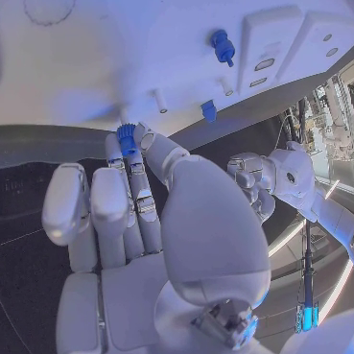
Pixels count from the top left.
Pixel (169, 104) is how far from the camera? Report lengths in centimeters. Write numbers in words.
fifteen centimetres
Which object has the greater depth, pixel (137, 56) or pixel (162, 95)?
pixel (162, 95)
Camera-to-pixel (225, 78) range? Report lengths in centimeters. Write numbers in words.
thirteen centimetres
